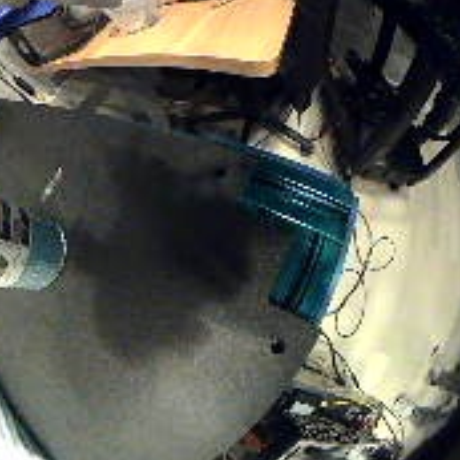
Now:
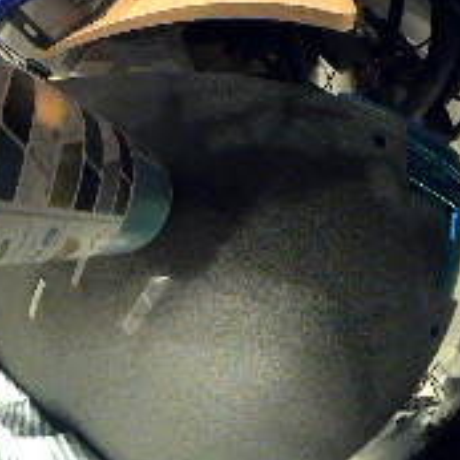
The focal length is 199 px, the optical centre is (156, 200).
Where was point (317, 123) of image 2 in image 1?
[173, 159]
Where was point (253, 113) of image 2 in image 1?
[134, 150]
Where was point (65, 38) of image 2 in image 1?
[51, 61]
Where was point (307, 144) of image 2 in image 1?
[159, 174]
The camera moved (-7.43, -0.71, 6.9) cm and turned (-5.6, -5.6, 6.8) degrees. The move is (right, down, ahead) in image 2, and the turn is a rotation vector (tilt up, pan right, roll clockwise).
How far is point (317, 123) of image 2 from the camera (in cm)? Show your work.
Match in image 1: (173, 159)
Lens distortion: too large to triangulate
Depth by eye: about 9.7 cm
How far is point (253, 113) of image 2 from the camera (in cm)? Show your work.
Match in image 1: (134, 150)
Lens distortion: too large to triangulate
Depth by eye: about 11.8 cm
